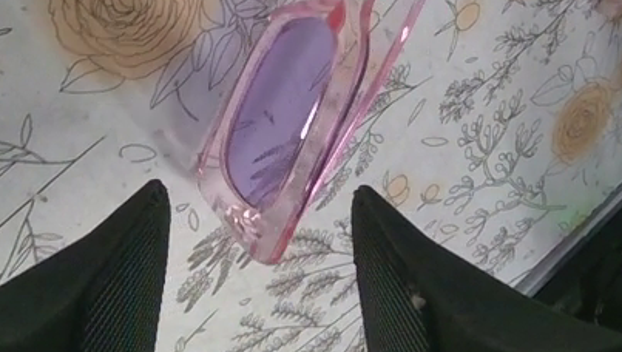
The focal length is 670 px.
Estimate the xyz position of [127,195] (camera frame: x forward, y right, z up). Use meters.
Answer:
(0.183, -0.051, -0.005)

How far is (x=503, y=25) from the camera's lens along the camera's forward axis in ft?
0.792

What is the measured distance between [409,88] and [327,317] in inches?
3.70

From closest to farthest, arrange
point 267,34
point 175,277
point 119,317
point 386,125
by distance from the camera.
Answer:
point 119,317 → point 267,34 → point 175,277 → point 386,125

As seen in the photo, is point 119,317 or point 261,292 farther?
point 261,292

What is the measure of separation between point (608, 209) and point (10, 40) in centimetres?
30.9

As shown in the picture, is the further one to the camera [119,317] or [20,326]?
[119,317]

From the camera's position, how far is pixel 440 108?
0.797 ft

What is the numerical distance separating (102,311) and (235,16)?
0.108m

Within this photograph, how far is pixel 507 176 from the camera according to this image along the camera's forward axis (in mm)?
288

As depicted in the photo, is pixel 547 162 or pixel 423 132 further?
pixel 547 162

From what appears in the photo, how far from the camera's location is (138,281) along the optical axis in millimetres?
108

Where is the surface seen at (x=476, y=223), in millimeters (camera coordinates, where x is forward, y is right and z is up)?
(290, 70, -19)

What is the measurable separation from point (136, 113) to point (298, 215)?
7.4 cm

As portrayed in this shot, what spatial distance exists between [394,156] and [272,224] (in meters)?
0.052

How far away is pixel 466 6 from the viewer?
22.6 centimetres

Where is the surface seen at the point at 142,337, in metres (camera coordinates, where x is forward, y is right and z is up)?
(0.114, -0.029, -0.027)

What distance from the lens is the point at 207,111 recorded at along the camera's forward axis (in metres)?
0.185

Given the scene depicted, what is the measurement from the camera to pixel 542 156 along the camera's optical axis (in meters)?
0.296

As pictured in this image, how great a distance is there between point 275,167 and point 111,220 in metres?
0.096

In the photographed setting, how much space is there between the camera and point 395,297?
0.316 ft

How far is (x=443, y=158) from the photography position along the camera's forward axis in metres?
0.257

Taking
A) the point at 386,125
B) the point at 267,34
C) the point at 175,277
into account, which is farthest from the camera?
the point at 386,125
